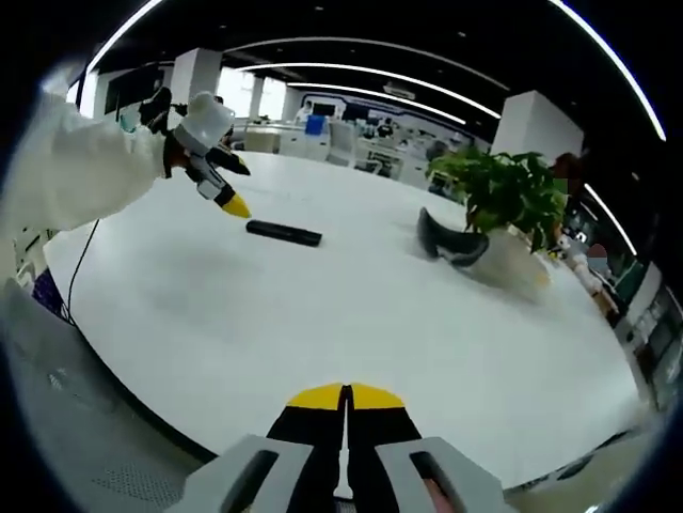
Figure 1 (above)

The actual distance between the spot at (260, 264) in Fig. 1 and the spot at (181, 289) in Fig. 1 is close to 13.0 centimetres.
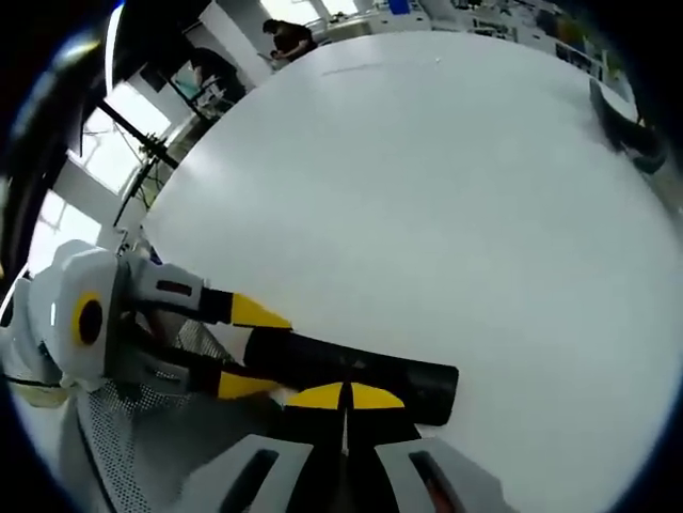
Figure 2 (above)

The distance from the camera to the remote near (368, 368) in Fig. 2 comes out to 12.5 centimetres.
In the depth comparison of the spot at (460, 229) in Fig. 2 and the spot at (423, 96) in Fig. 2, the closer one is the spot at (460, 229) in Fig. 2.
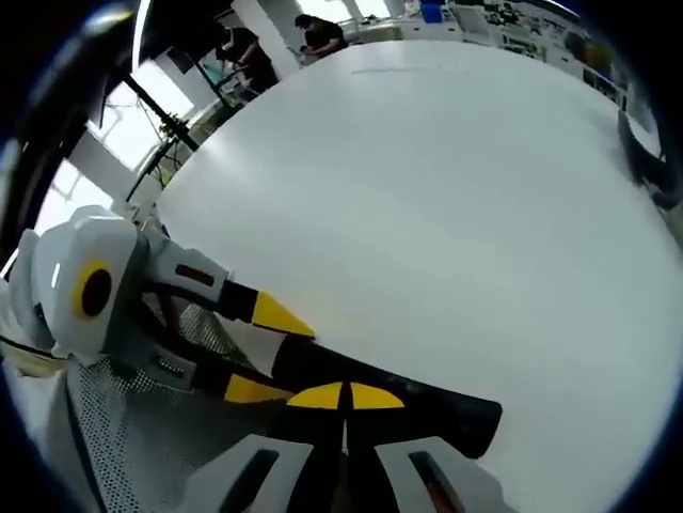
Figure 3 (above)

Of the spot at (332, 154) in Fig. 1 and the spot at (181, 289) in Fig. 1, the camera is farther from the spot at (332, 154) in Fig. 1.
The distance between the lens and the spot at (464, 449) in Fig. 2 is 9.3 centimetres.
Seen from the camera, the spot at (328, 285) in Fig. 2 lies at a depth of 17.0 centimetres.
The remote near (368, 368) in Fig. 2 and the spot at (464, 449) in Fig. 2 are 8.6 centimetres apart.
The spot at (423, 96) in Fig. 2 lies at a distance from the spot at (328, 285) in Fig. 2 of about 28.5 centimetres.
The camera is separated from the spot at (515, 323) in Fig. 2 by 11.0 centimetres.
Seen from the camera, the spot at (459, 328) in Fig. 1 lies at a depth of 30.6 centimetres.
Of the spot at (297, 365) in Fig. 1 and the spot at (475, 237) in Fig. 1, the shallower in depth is the spot at (297, 365) in Fig. 1.
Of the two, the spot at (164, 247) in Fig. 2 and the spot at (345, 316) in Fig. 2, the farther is the spot at (164, 247) in Fig. 2.
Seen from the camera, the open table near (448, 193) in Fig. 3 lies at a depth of 16.7 centimetres.
